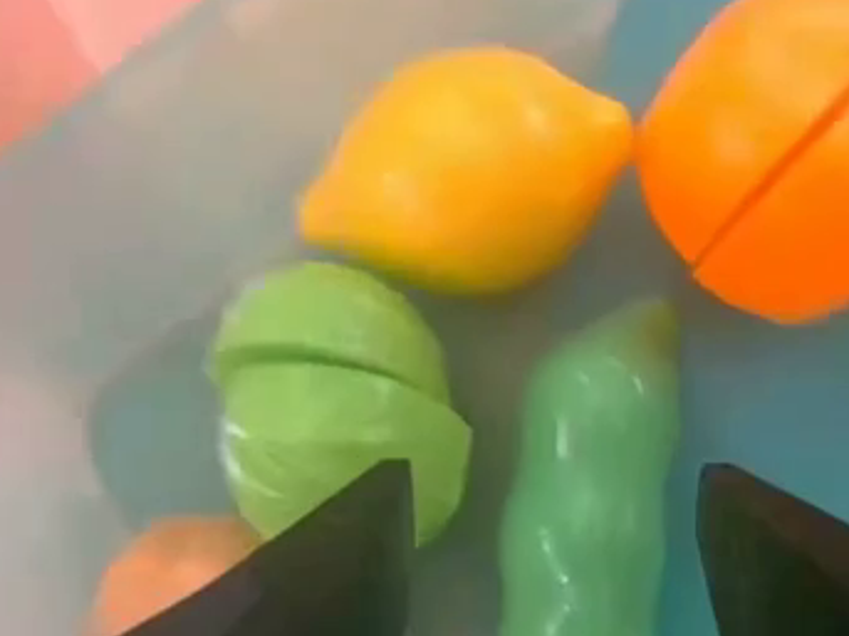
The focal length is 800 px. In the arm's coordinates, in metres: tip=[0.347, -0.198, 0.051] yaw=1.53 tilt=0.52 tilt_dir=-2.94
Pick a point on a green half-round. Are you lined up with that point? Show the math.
Green half-round: pixel (340, 402)
Going straight down, the gripper lands at: (559, 512)
Error right in the picture ≈ -0.035 m
Error up in the picture ≈ 0.018 m
Picture right, in the arm's axes = (cos(yaw), sin(yaw)) = (cos(1.53), sin(1.53)) = (0.041, 0.999)
Picture up, in the arm's axes = (-sin(yaw), cos(yaw)) = (-0.999, 0.041)
Move = error right × picture right + error up × picture up = -0.035 × (0.041, 0.999) + 0.018 × (-0.999, 0.041) = (-0.019, -0.034) m
Goal = tip + move = (0.347, -0.198) + (-0.019, -0.034) = (0.328, -0.232) m
Distance to move = √((-0.019)² + (-0.034)²) = 0.039 m
Lined up (within 0.02 m)? 0.039 ≥ 0.02, so no
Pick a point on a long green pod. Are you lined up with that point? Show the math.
Long green pod: pixel (582, 572)
Going straight down, the gripper lands at: (559, 512)
Error right in the picture ≈ 0.004 m
Error up in the picture ≈ -0.010 m
Picture right, in the arm's axes = (cos(yaw), sin(yaw)) = (cos(1.53), sin(1.53)) = (0.041, 0.999)
Picture up, in the arm's axes = (-sin(yaw), cos(yaw)) = (-0.999, 0.041)
Move = error right × picture right + error up × picture up = 0.004 × (0.041, 0.999) + (-0.010) × (-0.999, 0.041) = (0.010, 0.004) m
Goal = tip + move = (0.347, -0.198) + (0.010, 0.004) = (0.357, -0.194) m
Distance to move = √(0.010² + 0.004²) = 0.011 m
Lined up (within 0.02 m)? 0.011 < 0.02, so yes
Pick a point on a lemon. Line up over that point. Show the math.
Lemon: pixel (461, 167)
Going straight down, the gripper lands at: (559, 512)
Error right in the picture ≈ -0.015 m
Error up in the picture ≈ 0.057 m
Picture right, in the arm's axes = (cos(yaw), sin(yaw)) = (cos(1.53), sin(1.53)) = (0.041, 0.999)
Picture up, in the arm's axes = (-sin(yaw), cos(yaw)) = (-0.999, 0.041)
Move = error right × picture right + error up × picture up = -0.015 × (0.041, 0.999) + 0.057 × (-0.999, 0.041) = (-0.058, -0.013) m
Goal = tip + move = (0.347, -0.198) + (-0.058, -0.013) = (0.289, -0.211) m
Distance to move = √((-0.058)² + (-0.013)²) = 0.059 m
Lined up before the move (within 0.02 m)? 0.059 ≥ 0.02, so no
